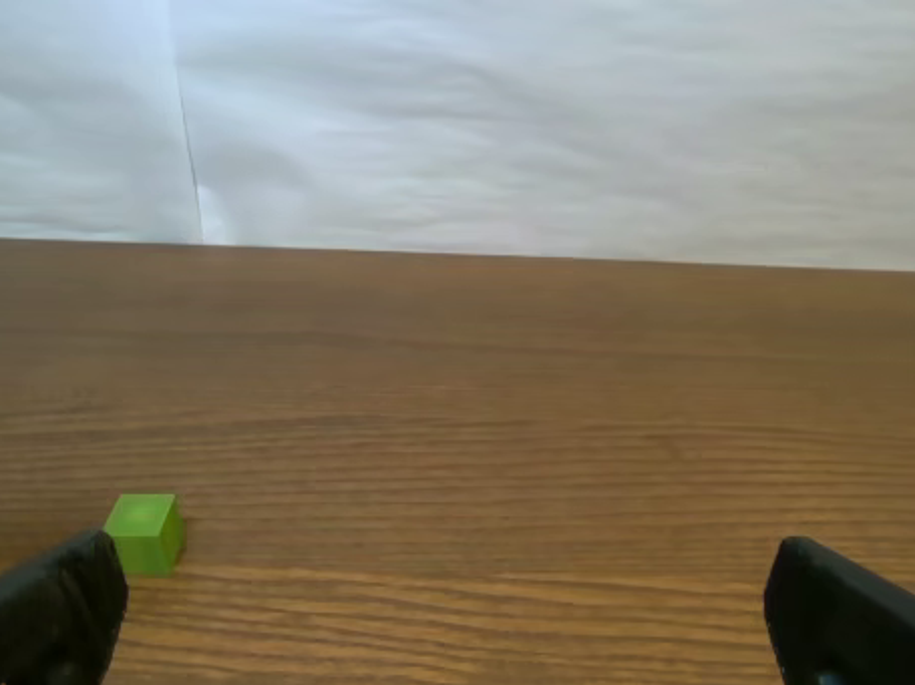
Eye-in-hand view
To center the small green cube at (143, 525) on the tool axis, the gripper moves 14.0 cm left and 13.2 cm down.
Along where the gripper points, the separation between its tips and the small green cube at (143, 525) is 15.5 cm.
